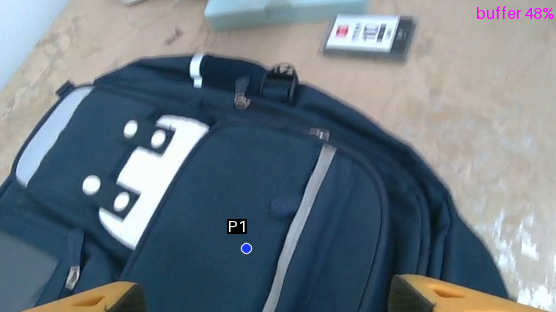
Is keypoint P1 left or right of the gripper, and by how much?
0.013 metres left
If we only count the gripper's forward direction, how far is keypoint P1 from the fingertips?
0.119 metres
